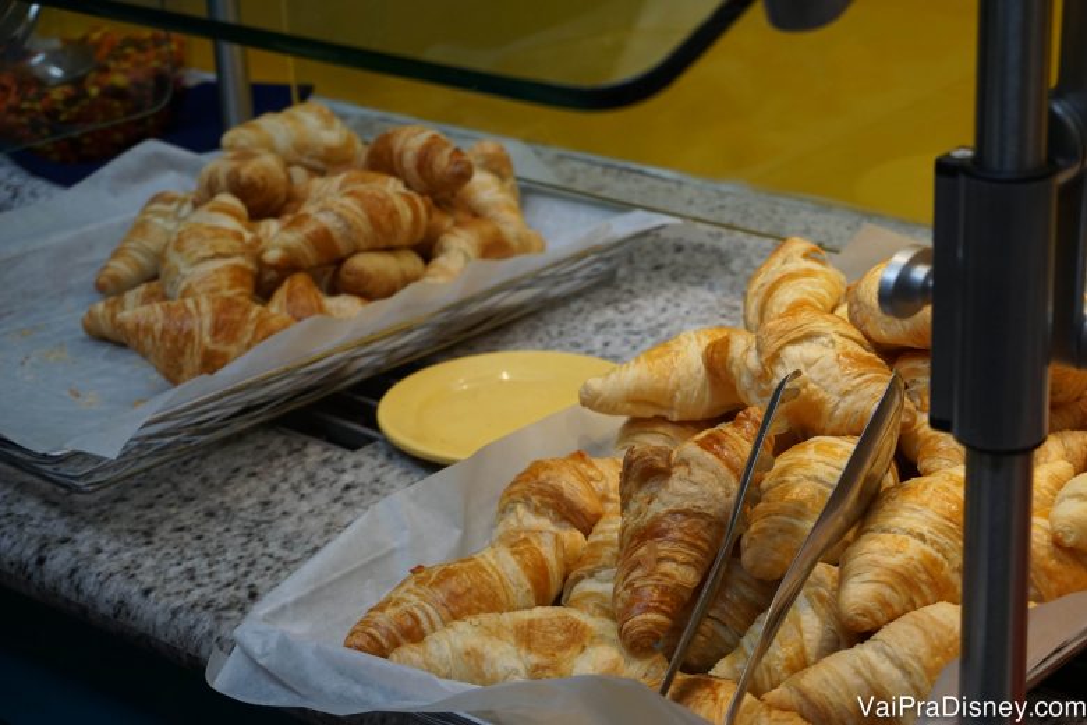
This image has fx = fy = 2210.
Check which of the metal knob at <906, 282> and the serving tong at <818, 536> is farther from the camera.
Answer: The serving tong.
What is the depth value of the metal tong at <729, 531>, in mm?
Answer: Around 1092 millimeters.
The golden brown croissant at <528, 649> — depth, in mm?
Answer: Around 1093 millimeters.
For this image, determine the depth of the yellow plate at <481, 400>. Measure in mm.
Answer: Around 1479 millimeters.
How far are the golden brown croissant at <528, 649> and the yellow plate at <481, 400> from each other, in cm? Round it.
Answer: Around 40 centimeters.
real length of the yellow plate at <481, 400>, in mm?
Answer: Around 160 millimeters.
